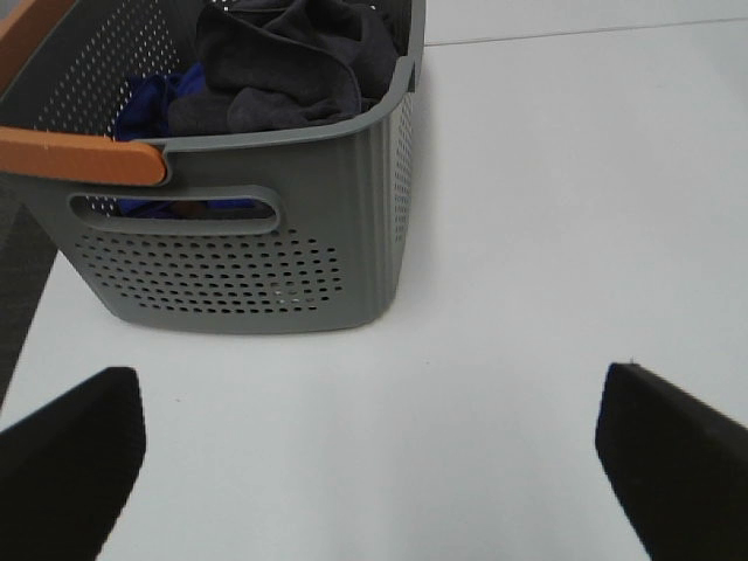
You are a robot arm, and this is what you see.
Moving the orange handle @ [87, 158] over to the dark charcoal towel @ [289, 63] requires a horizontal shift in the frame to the right.
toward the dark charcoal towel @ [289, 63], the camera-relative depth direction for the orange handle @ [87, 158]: farther
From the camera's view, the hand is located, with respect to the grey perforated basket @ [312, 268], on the right.
